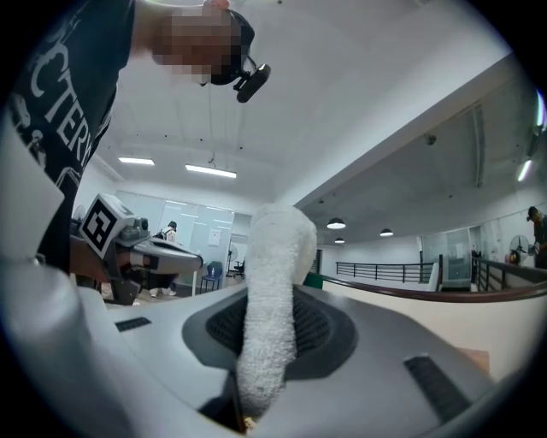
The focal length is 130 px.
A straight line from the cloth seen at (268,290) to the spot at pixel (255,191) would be 4.0 m long.
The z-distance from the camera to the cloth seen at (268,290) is 0.1 m.
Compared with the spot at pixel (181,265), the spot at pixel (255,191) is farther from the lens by 3.8 m.
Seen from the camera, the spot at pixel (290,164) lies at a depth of 2.8 m.
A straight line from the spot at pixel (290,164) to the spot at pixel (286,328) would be 3.0 m long.
